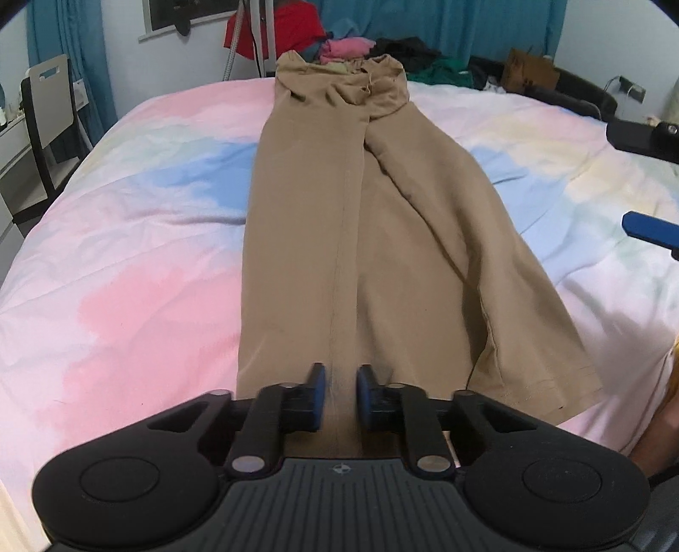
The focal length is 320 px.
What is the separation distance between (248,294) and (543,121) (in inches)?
28.19

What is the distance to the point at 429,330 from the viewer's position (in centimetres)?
18.6

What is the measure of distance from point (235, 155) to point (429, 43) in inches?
62.78

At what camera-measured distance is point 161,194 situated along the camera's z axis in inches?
10.85

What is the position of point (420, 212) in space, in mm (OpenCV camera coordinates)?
(64, -68, 245)

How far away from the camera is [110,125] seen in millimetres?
1222

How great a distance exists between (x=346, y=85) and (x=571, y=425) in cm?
47.2

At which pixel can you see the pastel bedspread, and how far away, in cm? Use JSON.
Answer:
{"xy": [127, 255], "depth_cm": 22.4}

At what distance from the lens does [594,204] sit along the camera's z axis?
329 millimetres

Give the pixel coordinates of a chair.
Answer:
[47,110]

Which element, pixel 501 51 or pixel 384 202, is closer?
pixel 384 202

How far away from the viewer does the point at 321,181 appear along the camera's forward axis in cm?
25.4

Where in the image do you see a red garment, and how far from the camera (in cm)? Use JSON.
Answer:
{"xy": [297, 29], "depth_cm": 91.6}

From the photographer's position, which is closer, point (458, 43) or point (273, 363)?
point (273, 363)

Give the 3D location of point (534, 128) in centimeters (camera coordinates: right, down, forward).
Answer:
(38.6, -33.4, 47.9)

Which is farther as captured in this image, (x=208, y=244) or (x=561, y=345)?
(x=208, y=244)

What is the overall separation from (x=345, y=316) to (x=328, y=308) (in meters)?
0.011

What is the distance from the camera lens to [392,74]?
1.460 feet

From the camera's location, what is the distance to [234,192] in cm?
27.7

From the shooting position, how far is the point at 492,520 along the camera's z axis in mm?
42
